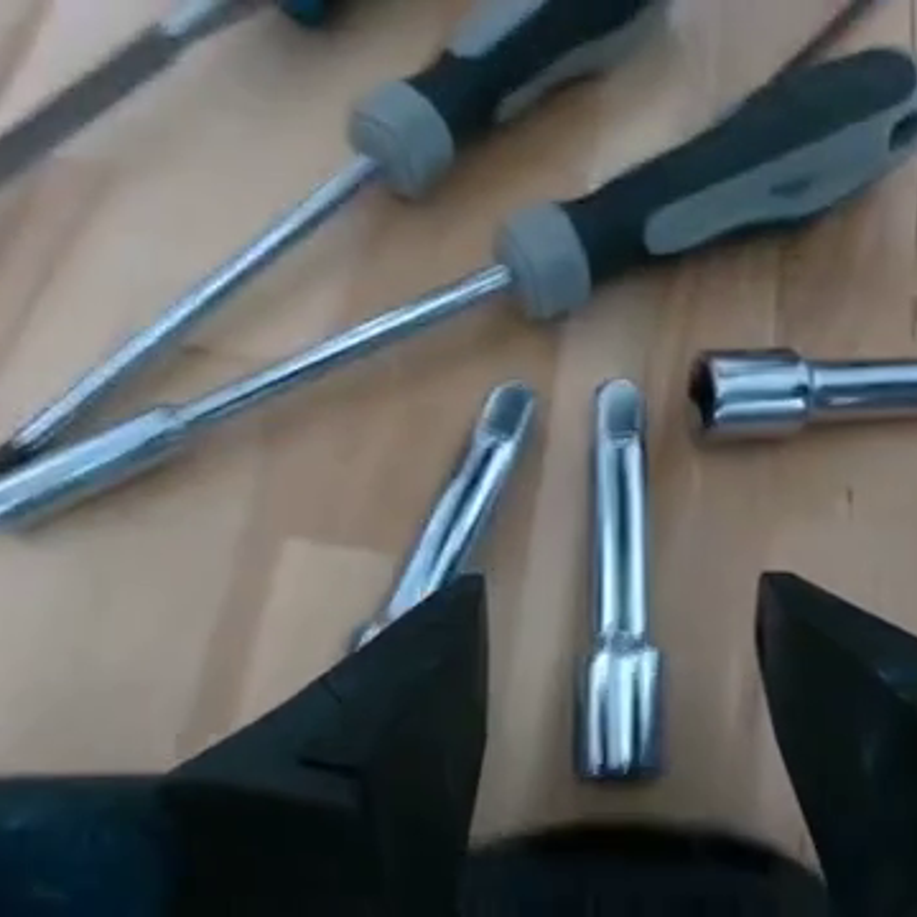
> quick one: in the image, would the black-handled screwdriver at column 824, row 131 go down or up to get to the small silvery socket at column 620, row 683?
Down
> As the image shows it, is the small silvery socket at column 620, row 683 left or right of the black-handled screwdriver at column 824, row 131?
Left
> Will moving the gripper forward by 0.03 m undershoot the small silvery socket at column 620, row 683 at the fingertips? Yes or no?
No
